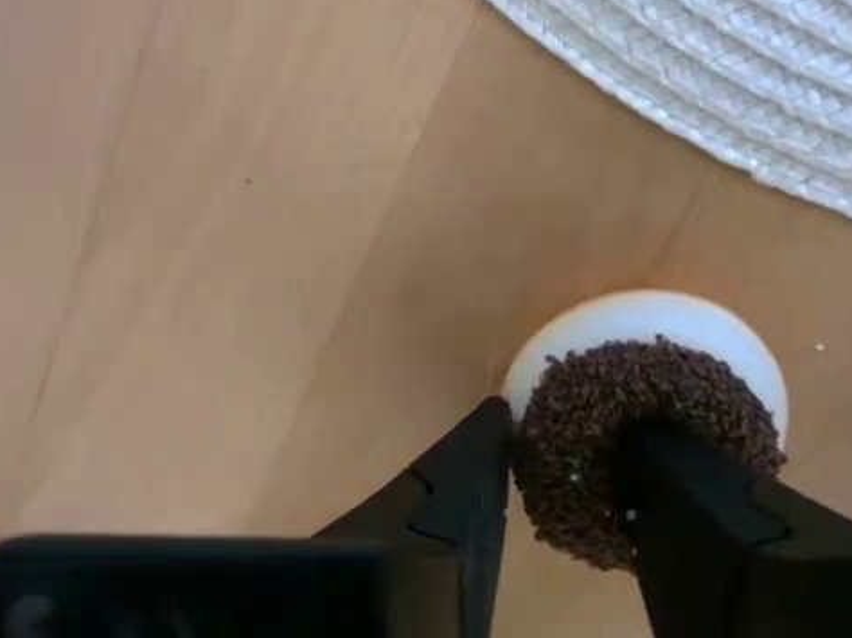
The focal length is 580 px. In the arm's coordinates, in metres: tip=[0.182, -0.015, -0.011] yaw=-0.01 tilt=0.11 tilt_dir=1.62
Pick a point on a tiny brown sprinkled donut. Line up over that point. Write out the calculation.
Tiny brown sprinkled donut: pixel (700, 398)
Going straight down, the gripper lands at: (542, 423)
Gap right in the image ≈ 0.021 m
Gap up in the image ≈ 0.013 m
Image right, in the arm's axes = (cos(yaw), sin(yaw)) = (cos(-0.01), sin(-0.01)) = (1.000, -0.010)
Image up, in the arm's axes = (-sin(yaw), cos(yaw)) = (0.010, 1.000)
Move = gap right × image right + gap up × image up = 0.021 × (1.000, -0.010) + 0.013 × (0.010, 1.000) = (0.021, 0.013) m
New position = tip + move = (0.182, -0.015) + (0.021, 0.013) = (0.203, -0.002) m
Distance to move = √(0.021² + 0.013²) = 0.025 m
Lined up before the move (within 0.02 m)? 0.025 ≥ 0.02, so no
